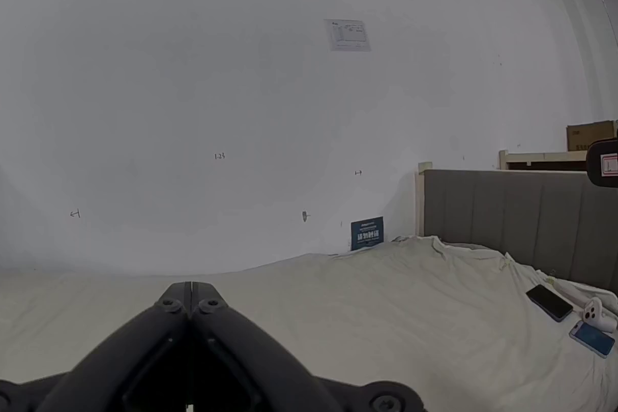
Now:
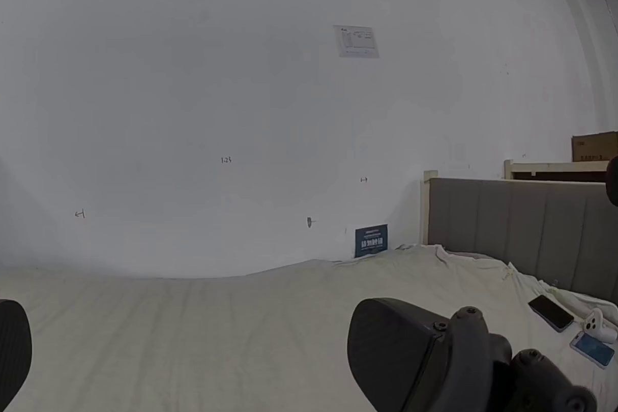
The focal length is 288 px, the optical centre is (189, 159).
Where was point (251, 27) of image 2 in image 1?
[242, 23]
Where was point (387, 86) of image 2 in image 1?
[380, 79]
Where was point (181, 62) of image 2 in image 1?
[172, 59]
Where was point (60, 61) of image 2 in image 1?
[52, 62]
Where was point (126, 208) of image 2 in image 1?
[121, 207]
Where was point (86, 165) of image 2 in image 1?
[80, 165]
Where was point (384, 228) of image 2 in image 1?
[380, 220]
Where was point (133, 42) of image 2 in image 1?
[124, 41]
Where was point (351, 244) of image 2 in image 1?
[347, 237]
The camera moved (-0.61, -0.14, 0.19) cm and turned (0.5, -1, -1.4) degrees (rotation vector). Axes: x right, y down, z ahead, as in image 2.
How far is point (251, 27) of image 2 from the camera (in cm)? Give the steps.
Same point in image 1: (242, 23)
Lens distortion: too large to triangulate
Estimated depth ≈ 117.6 cm
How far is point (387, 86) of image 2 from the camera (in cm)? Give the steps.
Same point in image 1: (380, 79)
Lens distortion: too large to triangulate
Estimated depth ≈ 112.8 cm
